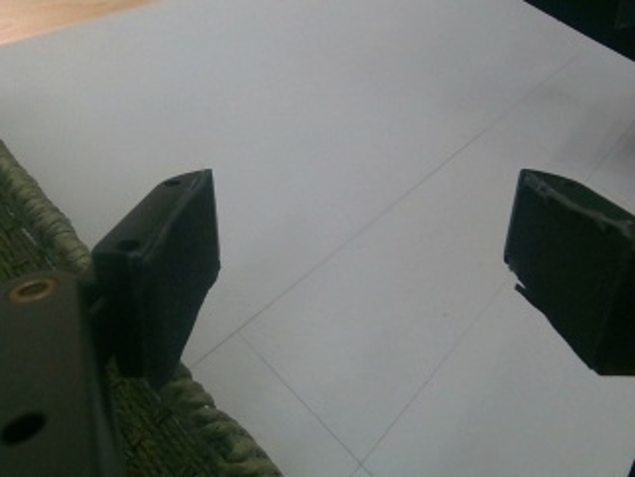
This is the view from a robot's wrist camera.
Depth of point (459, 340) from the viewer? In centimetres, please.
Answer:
25.6
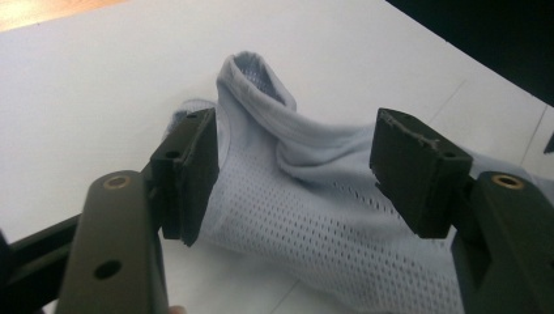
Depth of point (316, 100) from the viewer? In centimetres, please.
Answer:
27.0
